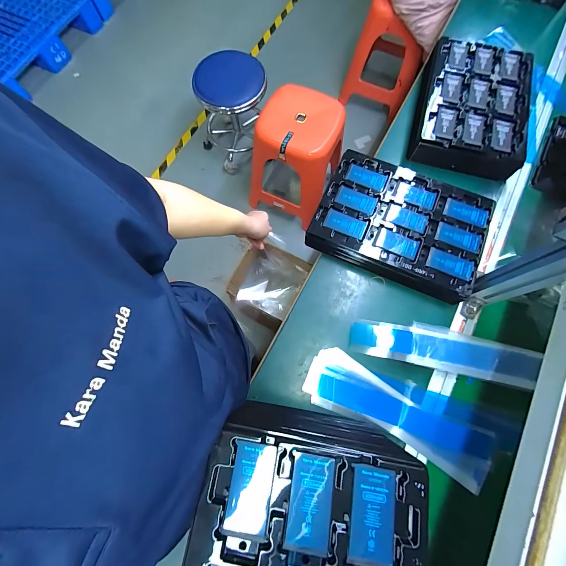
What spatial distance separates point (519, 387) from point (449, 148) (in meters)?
0.49

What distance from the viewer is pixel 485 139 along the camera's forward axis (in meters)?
0.61

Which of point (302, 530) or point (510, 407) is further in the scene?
point (510, 407)

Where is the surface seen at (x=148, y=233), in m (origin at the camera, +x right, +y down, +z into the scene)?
(-0.097, -0.036, 0.202)

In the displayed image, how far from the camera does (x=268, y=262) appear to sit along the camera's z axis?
1170mm

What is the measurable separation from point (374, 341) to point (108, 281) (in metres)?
0.48

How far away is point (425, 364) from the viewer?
513 mm

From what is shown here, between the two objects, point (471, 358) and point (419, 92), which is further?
point (419, 92)

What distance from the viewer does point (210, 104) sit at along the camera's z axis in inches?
45.41

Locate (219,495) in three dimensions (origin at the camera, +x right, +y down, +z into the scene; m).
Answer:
(-0.065, 0.219, 0.288)

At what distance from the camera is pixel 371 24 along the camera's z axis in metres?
1.25

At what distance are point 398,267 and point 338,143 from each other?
0.76m

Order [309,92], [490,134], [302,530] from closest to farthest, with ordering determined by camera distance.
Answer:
[302,530] < [490,134] < [309,92]

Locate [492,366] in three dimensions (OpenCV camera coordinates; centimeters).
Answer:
(38.1, 15.2, 50.9)

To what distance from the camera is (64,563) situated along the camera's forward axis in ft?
0.49

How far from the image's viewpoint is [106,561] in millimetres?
165

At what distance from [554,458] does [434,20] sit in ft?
4.74

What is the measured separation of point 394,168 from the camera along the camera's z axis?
605mm

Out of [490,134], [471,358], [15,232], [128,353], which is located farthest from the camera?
[490,134]

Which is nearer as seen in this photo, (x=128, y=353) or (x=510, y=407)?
(x=128, y=353)

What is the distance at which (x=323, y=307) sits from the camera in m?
0.58

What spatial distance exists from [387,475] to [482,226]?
1.666 feet

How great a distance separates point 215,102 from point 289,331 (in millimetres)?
1076
